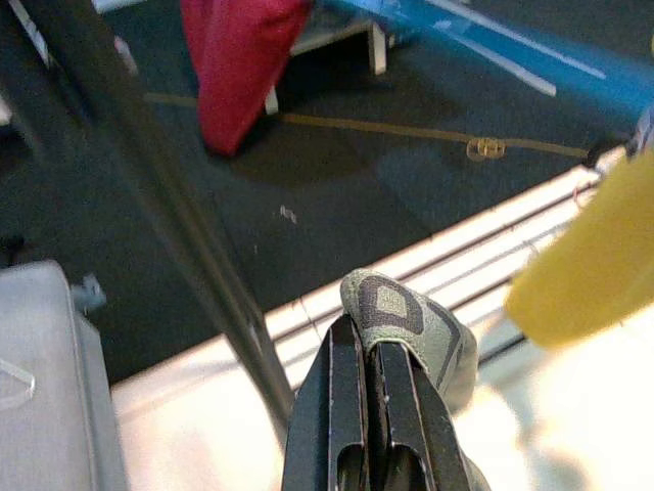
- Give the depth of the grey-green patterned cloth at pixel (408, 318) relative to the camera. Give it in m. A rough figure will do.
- About 0.10 m.
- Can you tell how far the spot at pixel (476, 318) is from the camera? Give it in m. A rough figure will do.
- About 0.89 m.
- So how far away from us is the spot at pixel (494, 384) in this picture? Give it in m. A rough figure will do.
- About 0.80 m.
